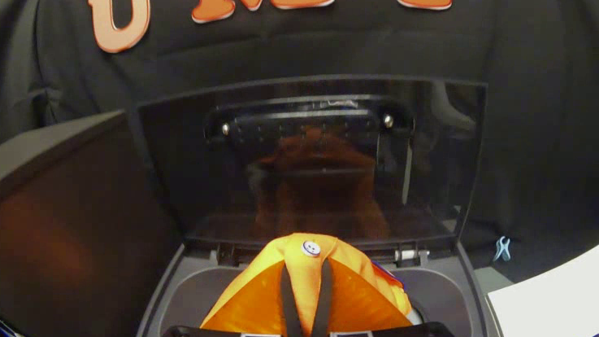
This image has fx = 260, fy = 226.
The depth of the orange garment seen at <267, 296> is 9.6 centimetres.
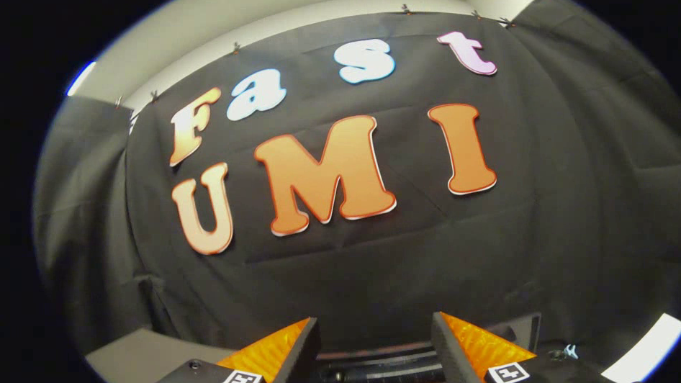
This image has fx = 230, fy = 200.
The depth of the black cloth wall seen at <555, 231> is 53.1 centimetres.
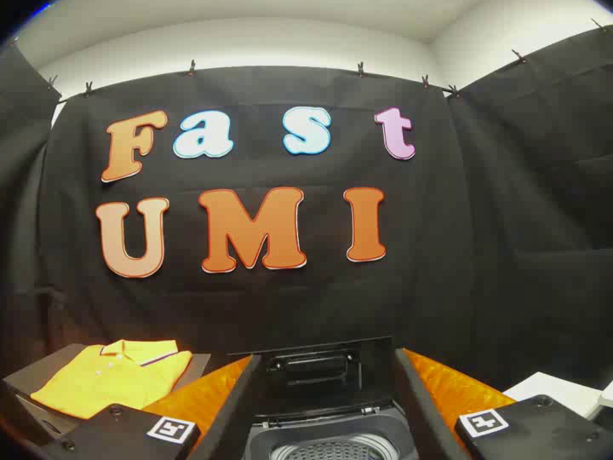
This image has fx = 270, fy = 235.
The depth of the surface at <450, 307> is 112.7 centimetres.
